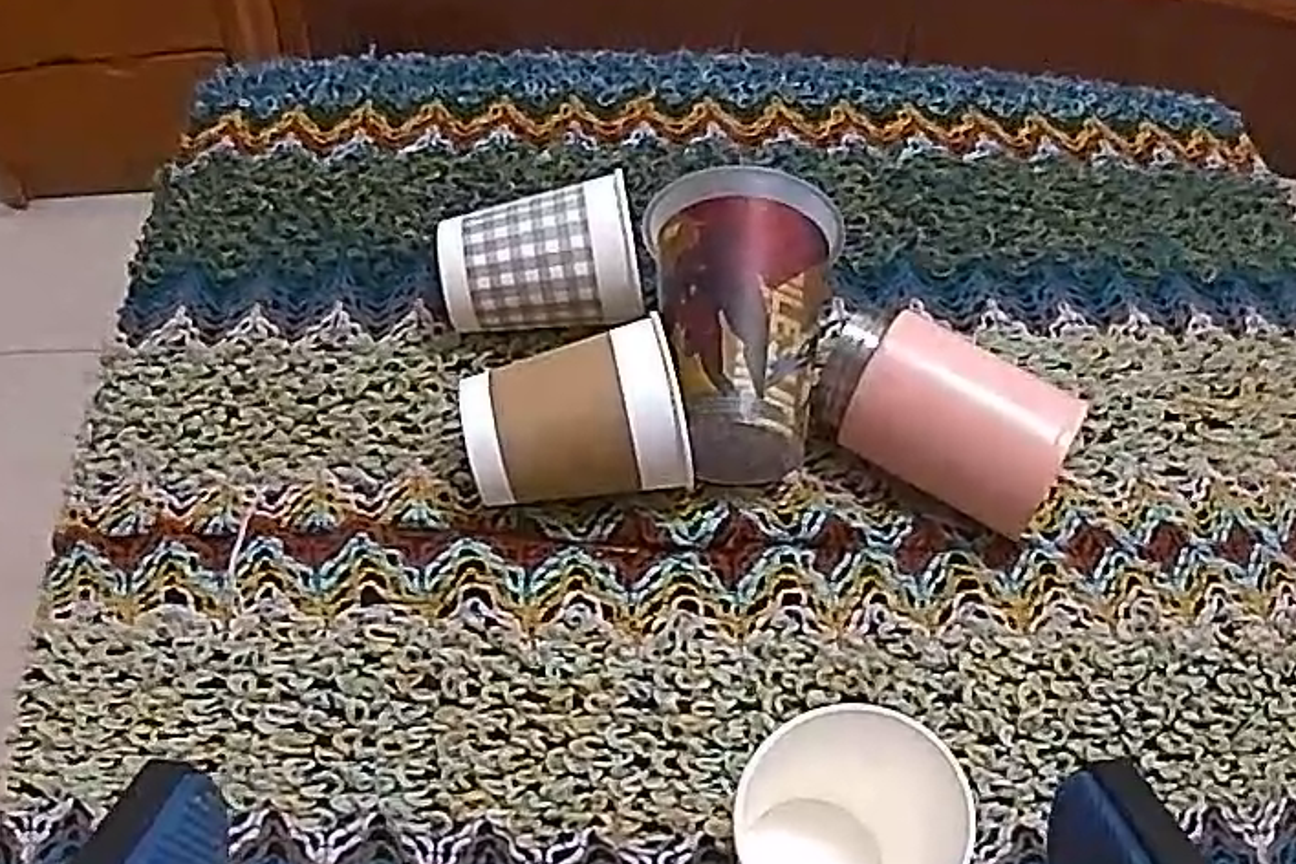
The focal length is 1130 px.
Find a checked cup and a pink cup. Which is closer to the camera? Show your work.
Checked cup: pixel (533, 253), depth ≈ 47.2 cm
Pink cup: pixel (954, 421), depth ≈ 42.8 cm
Compare the depths: 42.8 < 47.2
Closer: pink cup
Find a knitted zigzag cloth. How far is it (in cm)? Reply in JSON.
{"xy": [548, 634], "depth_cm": 43.3}
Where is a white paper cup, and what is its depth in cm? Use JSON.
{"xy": [850, 848], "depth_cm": 34.5}
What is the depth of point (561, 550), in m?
0.452
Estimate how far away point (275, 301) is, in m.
0.526
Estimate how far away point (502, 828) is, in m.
0.390
